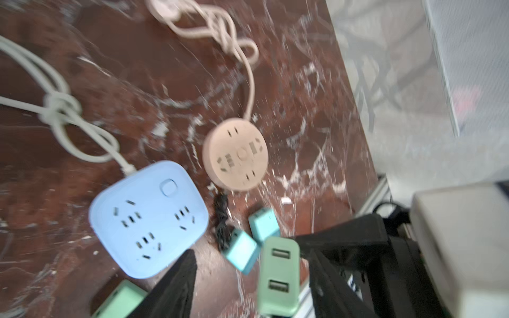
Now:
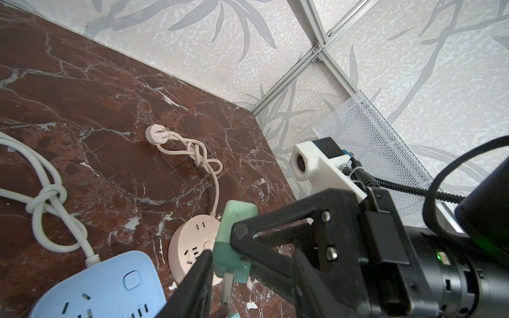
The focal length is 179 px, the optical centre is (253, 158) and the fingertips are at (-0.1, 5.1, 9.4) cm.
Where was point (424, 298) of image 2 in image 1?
out of view
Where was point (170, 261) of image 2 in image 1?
[205, 166]
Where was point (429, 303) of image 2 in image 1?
out of view
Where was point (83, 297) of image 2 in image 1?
[128, 203]
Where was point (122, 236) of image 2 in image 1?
[153, 143]
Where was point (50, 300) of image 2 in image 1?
[102, 204]
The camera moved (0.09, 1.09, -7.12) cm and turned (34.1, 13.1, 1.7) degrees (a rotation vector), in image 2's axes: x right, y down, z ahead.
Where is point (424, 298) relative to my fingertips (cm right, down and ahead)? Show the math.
Match in image 1: out of view, so can't triangulate
Depth ≈ 8.4 cm
Right of the camera ≈ 8.0 cm
Down from the camera ≈ 6.2 cm
Offset = (right, down, depth) − fingertips = (8.0, 6.2, 8.4) − (-0.1, 5.1, 9.4) = (8.1, 1.1, -1.0) cm
If I closed now, would that point be between the fingertips? no
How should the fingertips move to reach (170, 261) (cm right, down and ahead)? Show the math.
Match in image 1: (205, 166)
Lens distortion: small, but non-square pixels can throw off triangulation
Depth ≈ 25.5 cm
Right of the camera ≈ -11.9 cm
Down from the camera ≈ 13.7 cm
Offset = (right, down, depth) − fingertips = (-11.9, 13.7, 25.5) − (-0.1, 5.1, 9.4) = (-11.8, 8.6, 16.1) cm
If I closed now, would that point be between the fingertips? no
